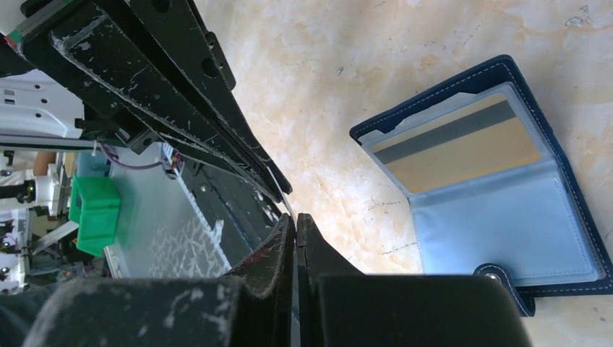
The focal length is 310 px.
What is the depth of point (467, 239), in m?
0.208
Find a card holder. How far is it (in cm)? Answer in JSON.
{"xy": [463, 144], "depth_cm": 18.8}
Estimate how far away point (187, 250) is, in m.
0.515
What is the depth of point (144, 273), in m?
0.655
